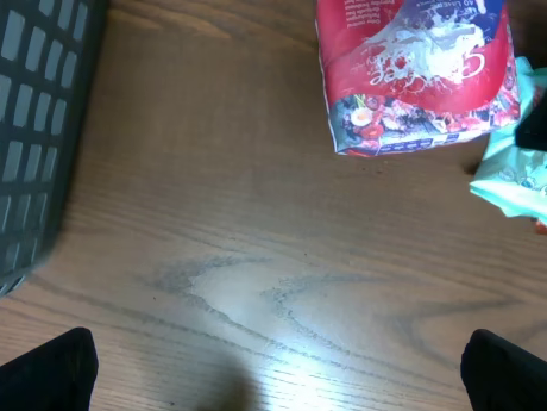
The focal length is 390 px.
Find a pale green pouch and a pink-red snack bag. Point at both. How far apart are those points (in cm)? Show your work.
Pale green pouch: pixel (528, 180), depth ≈ 27.6 cm
Pink-red snack bag: pixel (420, 70), depth ≈ 26.4 cm
Gap across the image ≈ 11.1 cm
Depth gap = 27.6 - 26.4 = 1.2 cm
Straight-line distance = sqrt(gap across the image^2 + depth gap^2) = sqrt(11.1^2 + 1.2^2) = 11.2 cm
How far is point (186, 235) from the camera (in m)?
0.344
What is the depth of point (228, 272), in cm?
34.4
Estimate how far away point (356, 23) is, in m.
0.269
